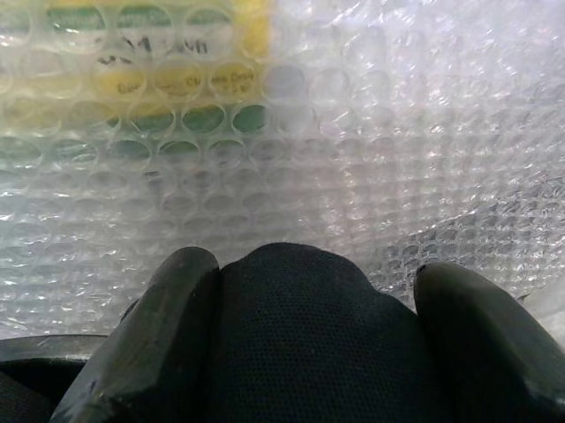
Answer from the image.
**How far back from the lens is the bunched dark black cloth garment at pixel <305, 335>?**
7.0 centimetres

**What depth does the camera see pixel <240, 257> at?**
11.9 centimetres

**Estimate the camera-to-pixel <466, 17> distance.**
8.7 centimetres

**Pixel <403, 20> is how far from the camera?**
8.2 centimetres

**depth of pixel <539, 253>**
17.7 centimetres

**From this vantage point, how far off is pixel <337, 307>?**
7.7 centimetres

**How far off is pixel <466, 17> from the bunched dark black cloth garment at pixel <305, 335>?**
8.4 centimetres

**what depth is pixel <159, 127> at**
8.5 centimetres

